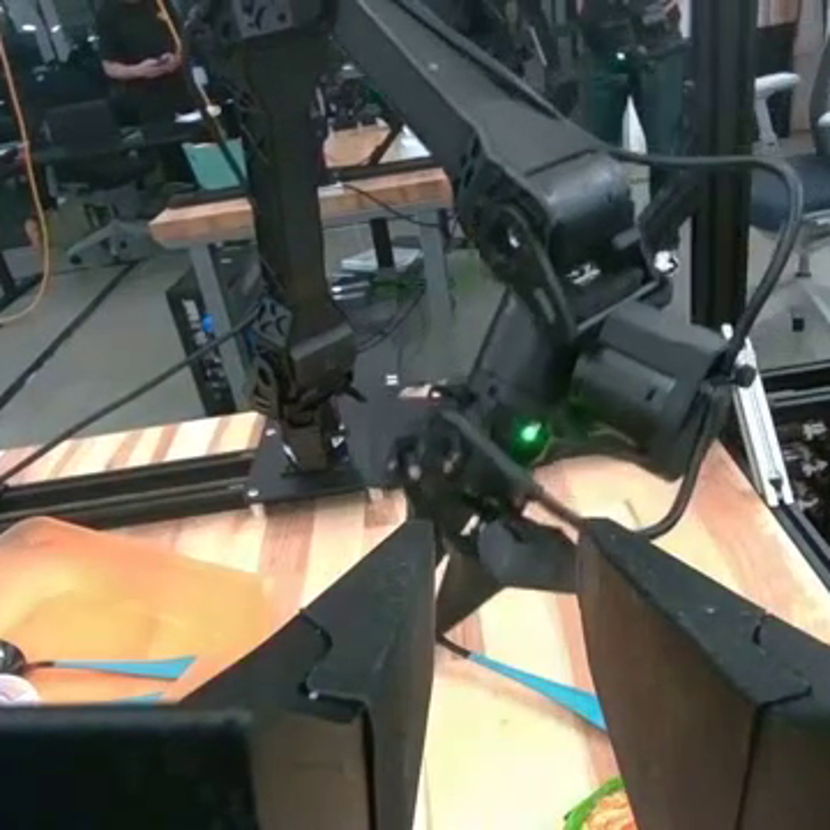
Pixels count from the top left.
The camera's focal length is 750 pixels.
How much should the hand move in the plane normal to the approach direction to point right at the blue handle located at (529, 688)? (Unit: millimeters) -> 40 millimeters right, 263 millimeters down
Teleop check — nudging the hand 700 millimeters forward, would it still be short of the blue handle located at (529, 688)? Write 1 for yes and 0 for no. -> 0
